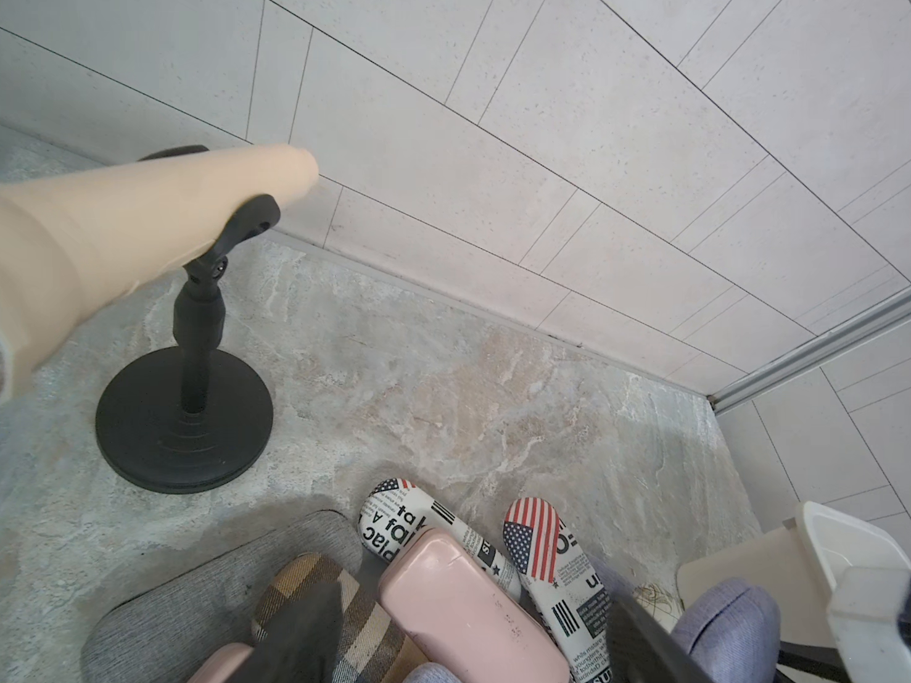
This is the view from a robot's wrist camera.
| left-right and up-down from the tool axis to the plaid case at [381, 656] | 0.063 m to the left, 0.195 m down |
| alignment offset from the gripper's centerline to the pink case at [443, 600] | 0.026 m to the left, 0.199 m down |
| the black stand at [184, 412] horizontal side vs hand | Left |
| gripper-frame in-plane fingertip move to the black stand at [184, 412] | 0.218 m to the left, 0.082 m down |
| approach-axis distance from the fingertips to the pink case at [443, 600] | 0.137 m |
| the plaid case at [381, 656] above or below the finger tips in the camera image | Below |
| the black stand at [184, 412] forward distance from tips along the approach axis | 0.195 m |
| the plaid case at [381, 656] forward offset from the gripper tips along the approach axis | 0.096 m |
